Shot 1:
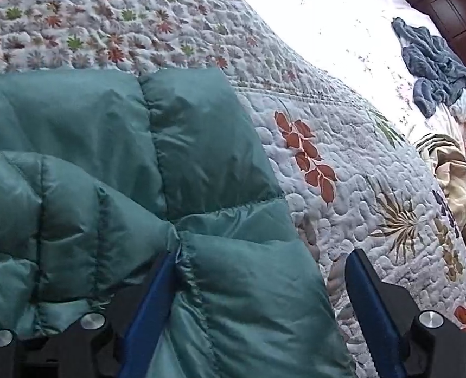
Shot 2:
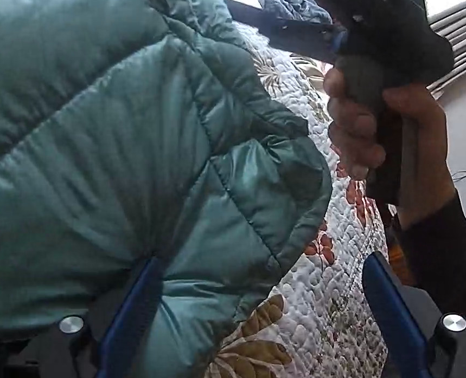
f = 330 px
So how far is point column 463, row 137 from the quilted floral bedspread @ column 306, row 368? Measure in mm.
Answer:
2358 mm
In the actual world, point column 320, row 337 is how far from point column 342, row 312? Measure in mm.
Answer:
69 mm
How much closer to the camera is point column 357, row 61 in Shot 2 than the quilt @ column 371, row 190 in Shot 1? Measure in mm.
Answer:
164 mm
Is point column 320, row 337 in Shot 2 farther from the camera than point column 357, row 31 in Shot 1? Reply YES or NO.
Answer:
NO
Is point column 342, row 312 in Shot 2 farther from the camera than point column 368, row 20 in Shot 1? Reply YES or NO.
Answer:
NO
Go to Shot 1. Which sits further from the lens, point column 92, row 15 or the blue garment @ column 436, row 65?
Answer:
the blue garment @ column 436, row 65
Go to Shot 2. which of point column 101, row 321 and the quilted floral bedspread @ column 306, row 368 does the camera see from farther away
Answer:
the quilted floral bedspread @ column 306, row 368
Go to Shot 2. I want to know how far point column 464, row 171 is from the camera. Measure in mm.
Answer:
2021 mm
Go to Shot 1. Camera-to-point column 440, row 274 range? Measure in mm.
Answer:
368 mm
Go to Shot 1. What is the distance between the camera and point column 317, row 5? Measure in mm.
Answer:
1104 mm
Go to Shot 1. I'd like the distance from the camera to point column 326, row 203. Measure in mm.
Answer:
303 mm
